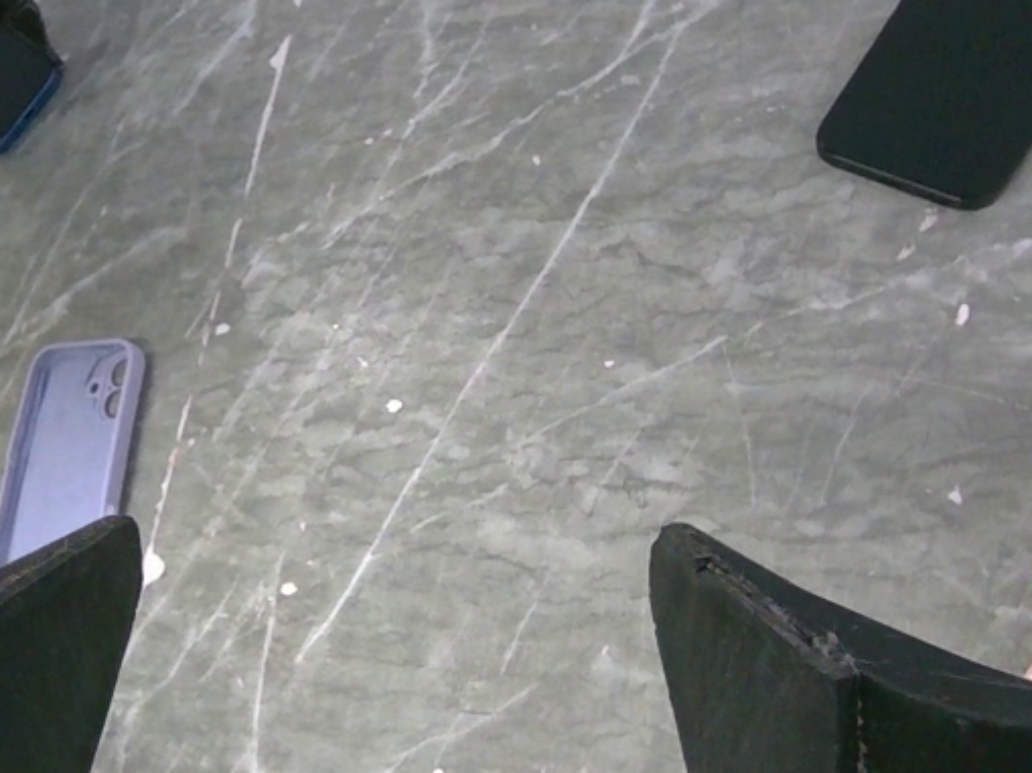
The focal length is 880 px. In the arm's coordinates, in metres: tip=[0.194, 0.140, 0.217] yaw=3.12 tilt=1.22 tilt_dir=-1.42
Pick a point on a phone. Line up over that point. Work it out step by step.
Phone: pixel (1004, 15)
Where the gripper would land: (645, 635)
Offset right in the picture: about 0.155 m
Offset up in the picture: about 0.227 m
Picture right, in the arm's axes = (cos(yaw), sin(yaw)) = (cos(3.12), sin(3.12)) = (-1.000, 0.022)
Picture up, in the arm's axes = (-sin(yaw), cos(yaw)) = (-0.022, -1.000)
Move = offset right * picture right + offset up * picture up = 0.155 * (-1.000, 0.022) + 0.227 * (-0.022, -1.000) = (-0.160, -0.224) m
New position = tip + move = (0.194, 0.140) + (-0.160, -0.224) = (0.034, -0.084) m
Distance to move = sqrt((-0.160)^2 + (-0.224)^2) = 0.275 m
Lined up to begin with (within 0.02 m)? 0.275 >= 0.02, so no
